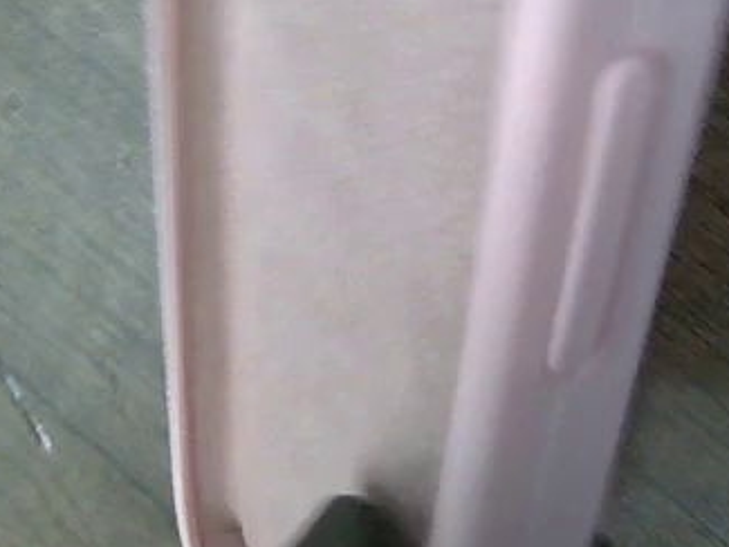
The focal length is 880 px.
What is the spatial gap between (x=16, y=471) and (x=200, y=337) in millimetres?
51

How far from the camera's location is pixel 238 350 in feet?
0.426

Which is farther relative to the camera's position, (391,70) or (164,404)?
(164,404)

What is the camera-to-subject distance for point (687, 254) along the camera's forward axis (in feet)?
0.341

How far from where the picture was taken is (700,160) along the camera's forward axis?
9.9cm

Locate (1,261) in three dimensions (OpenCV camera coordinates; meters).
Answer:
(-0.057, -0.002, 0.142)

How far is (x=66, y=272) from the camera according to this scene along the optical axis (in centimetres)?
13.8

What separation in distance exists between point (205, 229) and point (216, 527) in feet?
0.162

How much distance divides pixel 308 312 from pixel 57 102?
49mm

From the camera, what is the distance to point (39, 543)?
16.3 centimetres

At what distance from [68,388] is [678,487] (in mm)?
96

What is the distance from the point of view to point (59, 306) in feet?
0.463

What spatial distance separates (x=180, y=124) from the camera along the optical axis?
0.398ft

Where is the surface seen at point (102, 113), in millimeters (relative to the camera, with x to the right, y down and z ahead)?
(-37, -23, 126)

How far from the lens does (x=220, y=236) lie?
4.95 inches

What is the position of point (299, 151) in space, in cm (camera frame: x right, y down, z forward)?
(-0.8, -1.6, 11.1)

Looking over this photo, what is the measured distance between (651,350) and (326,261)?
0.141ft

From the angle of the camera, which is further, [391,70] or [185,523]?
[185,523]

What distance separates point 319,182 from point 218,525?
0.063m

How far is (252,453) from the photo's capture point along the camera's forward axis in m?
0.132
